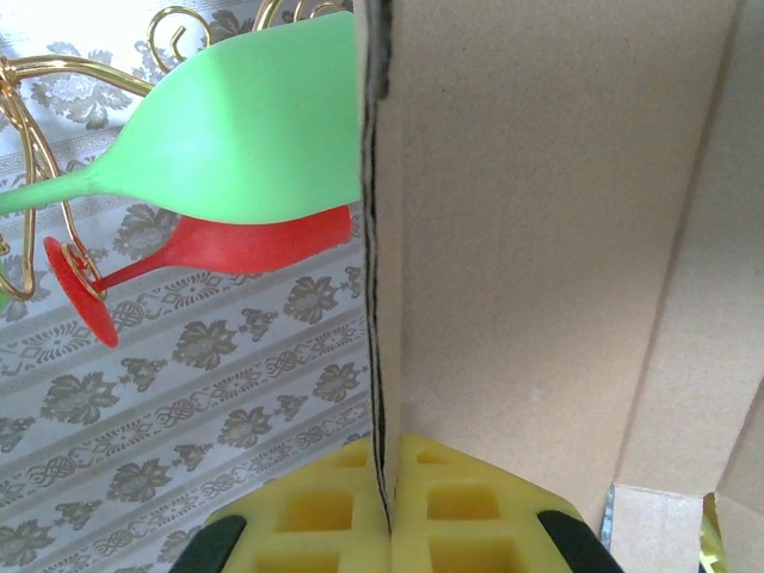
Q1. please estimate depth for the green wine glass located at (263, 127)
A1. 17.2 centimetres.

